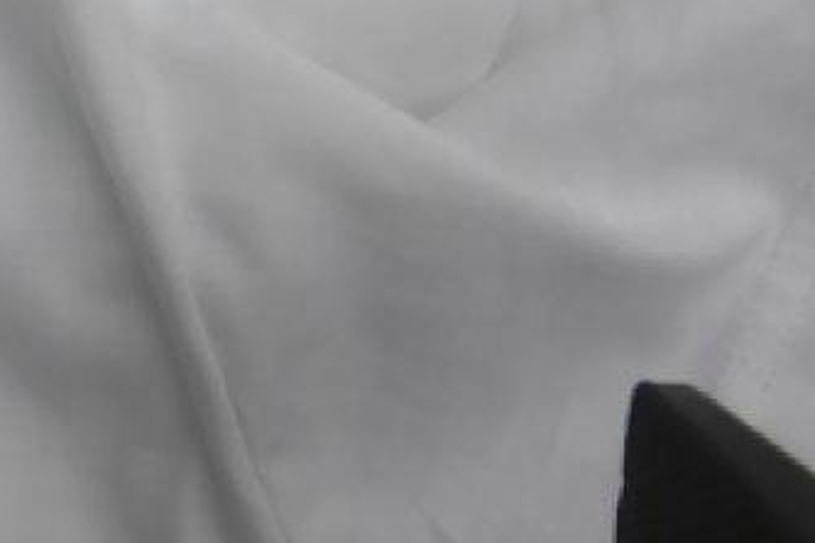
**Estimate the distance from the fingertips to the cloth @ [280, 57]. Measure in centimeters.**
About 8.2 centimeters straight-line.

